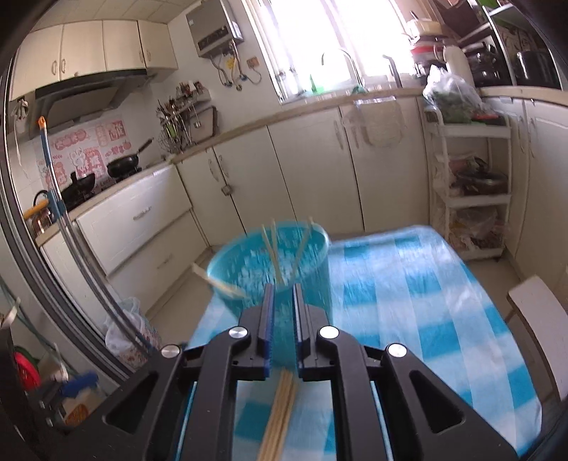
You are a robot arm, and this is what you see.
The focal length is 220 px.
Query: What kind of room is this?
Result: It is a kitchen with white cabinets.
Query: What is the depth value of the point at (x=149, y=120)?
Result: Somewhere near 62.2 inches.
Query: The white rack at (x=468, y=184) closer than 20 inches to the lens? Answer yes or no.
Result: no
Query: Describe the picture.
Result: A gripper reaches toward a teal bucket holding wooden sticks on a checkered tablecloth in a kitchen, with more sticks lying on the cloth.
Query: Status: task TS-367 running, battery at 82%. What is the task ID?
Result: TS-367
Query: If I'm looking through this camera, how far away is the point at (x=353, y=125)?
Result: I'd estimate 30.9 inches.
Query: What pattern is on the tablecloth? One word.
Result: Checkered
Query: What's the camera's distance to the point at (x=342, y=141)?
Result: About 36.5 inches.
